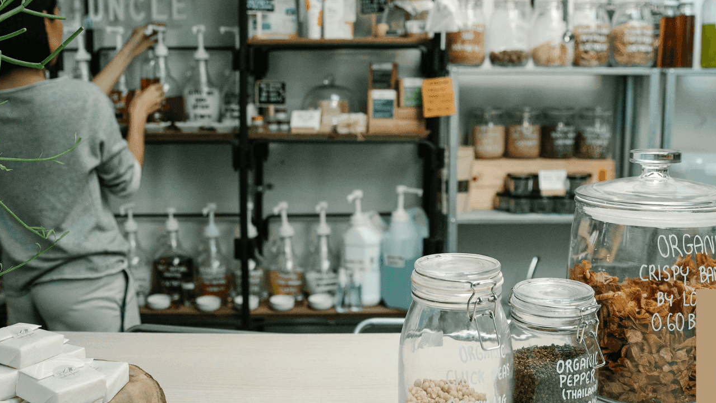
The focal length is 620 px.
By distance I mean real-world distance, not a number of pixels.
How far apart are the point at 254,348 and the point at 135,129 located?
1338mm

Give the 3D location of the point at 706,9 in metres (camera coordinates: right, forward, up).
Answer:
(1.33, 2.34, 0.73)

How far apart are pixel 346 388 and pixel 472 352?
256 mm

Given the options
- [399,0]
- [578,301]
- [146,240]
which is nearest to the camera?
[578,301]

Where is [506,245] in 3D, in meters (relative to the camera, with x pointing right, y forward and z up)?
(0.66, 2.74, -0.19)

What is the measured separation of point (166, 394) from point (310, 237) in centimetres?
192

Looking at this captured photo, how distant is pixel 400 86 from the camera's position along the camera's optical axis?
2360 millimetres

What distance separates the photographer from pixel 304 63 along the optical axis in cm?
264

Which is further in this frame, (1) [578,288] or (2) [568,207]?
(2) [568,207]

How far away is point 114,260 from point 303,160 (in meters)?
1.11

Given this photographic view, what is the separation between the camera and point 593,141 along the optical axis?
2.38m

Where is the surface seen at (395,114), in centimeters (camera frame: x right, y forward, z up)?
(14, 236, 33)

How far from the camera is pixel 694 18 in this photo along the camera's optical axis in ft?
7.51

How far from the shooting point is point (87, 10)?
2.57 metres

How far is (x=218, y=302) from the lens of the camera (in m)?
2.43

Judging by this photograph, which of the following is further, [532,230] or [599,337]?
[532,230]

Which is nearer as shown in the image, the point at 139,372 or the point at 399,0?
the point at 139,372

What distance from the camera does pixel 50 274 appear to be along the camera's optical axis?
65.7 inches

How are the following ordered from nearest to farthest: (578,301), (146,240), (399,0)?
(578,301), (399,0), (146,240)

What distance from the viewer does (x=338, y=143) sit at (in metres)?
2.69

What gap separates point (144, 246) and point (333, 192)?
2.84ft

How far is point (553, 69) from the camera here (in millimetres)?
2241

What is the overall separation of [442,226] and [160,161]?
1.24 m
